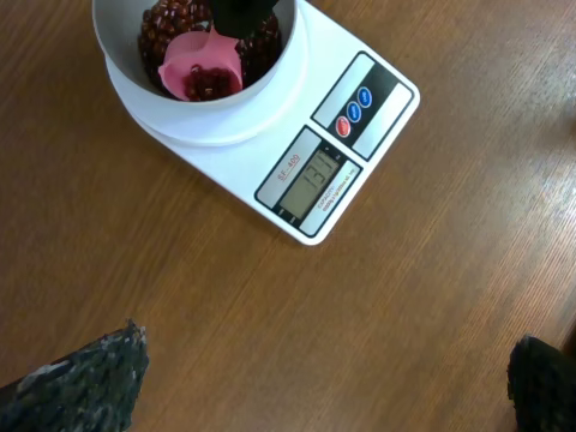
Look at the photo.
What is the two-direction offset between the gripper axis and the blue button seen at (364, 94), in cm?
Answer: 2.3 centimetres right, 2.4 centimetres up
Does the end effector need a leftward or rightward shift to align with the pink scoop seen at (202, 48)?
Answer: Left
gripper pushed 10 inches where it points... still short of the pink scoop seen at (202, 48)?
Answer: No
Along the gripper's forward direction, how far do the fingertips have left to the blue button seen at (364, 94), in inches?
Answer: 9.6 inches
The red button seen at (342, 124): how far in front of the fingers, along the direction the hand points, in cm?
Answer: 23.1 centimetres
